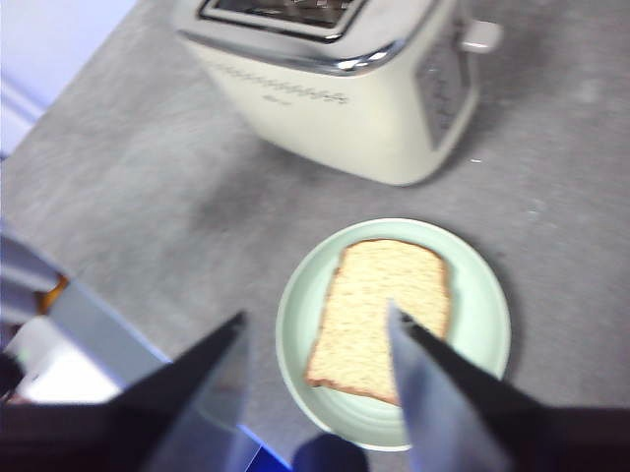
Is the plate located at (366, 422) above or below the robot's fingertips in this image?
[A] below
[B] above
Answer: [A] below
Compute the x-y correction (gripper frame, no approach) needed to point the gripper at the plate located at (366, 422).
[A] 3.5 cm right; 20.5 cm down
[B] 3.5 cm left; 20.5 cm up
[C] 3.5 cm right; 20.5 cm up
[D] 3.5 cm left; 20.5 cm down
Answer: [A] 3.5 cm right; 20.5 cm down
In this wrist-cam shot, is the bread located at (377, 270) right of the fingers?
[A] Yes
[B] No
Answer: [A] Yes
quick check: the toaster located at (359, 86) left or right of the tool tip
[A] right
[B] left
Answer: [A] right
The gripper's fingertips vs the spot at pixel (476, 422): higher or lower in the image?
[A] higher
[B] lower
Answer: [A] higher
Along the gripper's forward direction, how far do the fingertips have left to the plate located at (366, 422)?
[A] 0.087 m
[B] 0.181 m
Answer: [B] 0.181 m
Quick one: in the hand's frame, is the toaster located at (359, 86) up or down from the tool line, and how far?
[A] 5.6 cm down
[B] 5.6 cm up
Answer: [B] 5.6 cm up
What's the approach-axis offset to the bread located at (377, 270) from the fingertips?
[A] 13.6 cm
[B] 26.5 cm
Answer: [B] 26.5 cm
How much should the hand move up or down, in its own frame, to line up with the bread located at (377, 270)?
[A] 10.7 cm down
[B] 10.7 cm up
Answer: [A] 10.7 cm down
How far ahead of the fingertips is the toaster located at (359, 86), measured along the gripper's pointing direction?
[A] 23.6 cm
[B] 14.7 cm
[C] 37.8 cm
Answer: [A] 23.6 cm
